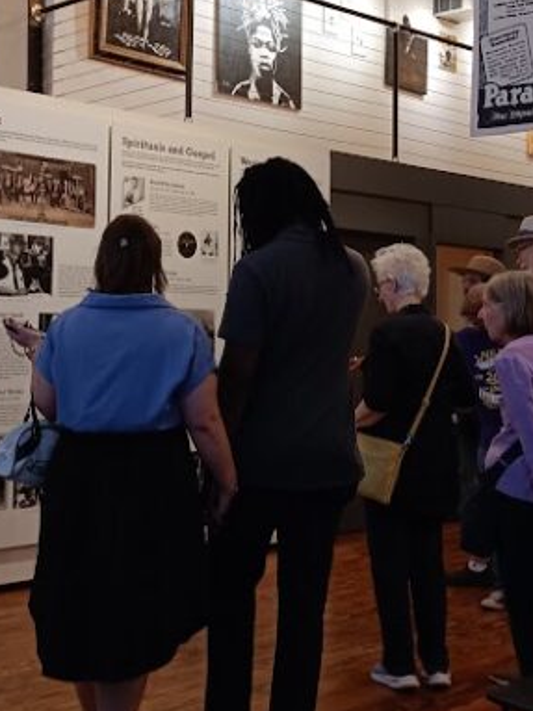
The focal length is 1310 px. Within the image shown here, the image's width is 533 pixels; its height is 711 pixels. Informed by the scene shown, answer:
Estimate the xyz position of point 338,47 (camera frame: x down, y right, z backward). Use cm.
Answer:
(-268, 63, -1118)

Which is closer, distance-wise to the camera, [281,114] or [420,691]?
[420,691]

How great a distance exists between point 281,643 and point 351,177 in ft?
19.2

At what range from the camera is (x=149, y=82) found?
375 inches

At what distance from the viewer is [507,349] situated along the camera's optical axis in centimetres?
392

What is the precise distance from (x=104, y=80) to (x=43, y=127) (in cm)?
261

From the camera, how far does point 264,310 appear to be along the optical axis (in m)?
3.50

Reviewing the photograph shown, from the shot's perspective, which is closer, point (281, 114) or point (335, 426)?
point (335, 426)

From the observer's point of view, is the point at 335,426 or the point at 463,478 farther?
the point at 463,478

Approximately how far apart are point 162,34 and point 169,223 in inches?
105

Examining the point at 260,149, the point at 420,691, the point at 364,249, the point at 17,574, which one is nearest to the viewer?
the point at 420,691

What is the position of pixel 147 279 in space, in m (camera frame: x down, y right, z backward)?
(-0.21, -0.32, -3.48)

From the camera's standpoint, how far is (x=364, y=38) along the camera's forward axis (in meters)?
11.5

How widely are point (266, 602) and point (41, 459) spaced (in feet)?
10.1

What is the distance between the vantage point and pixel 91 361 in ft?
11.1

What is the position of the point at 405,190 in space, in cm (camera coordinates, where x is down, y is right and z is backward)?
(-123, 103, -966)

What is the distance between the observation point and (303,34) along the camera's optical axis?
10.8 meters

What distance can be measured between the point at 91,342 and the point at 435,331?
184cm

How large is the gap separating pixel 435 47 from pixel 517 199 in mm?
2175

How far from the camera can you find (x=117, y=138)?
23.3ft

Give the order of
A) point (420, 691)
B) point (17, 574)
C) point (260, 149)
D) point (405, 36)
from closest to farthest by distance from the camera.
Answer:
1. point (420, 691)
2. point (17, 574)
3. point (260, 149)
4. point (405, 36)

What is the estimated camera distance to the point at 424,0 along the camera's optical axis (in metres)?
12.3

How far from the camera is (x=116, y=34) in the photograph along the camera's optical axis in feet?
30.0
